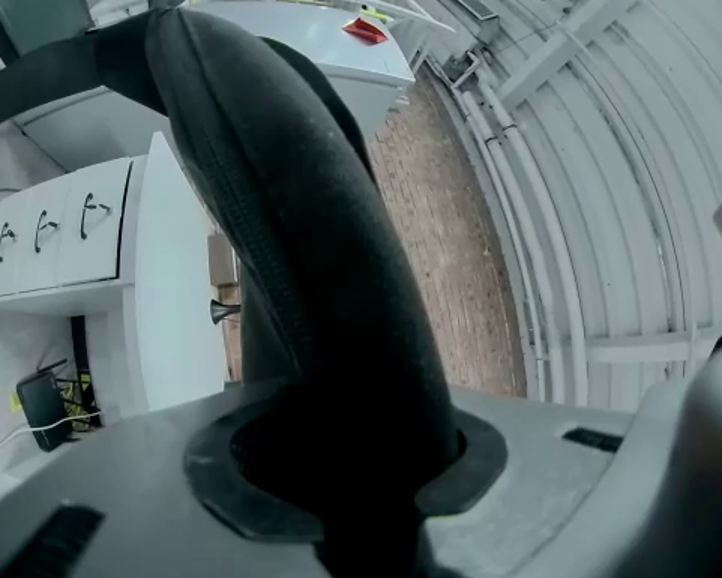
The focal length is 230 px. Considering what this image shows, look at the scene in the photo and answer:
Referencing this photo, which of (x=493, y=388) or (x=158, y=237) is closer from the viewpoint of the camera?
(x=158, y=237)

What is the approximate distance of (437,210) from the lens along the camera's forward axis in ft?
4.397

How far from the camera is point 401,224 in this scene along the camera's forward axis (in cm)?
123.0

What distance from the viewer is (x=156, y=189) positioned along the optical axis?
0.369 meters

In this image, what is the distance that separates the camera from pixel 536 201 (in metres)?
1.289

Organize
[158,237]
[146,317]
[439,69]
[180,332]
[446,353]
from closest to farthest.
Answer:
[146,317] < [158,237] < [180,332] < [446,353] < [439,69]

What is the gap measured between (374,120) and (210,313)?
40.15 inches

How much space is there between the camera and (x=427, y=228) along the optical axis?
1289mm

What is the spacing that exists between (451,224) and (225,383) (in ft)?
4.781

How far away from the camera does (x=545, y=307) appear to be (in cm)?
126.1

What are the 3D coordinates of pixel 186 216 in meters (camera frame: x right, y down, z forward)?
(-0.535, -0.212, 0.557)

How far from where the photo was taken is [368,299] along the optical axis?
61mm

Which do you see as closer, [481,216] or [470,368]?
[470,368]

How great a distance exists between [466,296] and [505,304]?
0.390 meters

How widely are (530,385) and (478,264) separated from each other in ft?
3.336

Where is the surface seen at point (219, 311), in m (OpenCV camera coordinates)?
(-0.517, 0.094, 0.748)

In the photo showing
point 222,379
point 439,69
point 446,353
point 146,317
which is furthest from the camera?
point 439,69

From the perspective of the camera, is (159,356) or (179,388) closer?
(159,356)

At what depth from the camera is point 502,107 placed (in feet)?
3.756

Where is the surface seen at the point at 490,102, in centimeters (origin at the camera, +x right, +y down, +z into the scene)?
(95.2, -126.9, 118.6)

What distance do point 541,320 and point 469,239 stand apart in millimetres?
743

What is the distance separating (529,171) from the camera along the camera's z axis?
3.754 feet

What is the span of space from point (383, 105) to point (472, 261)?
105.8 cm
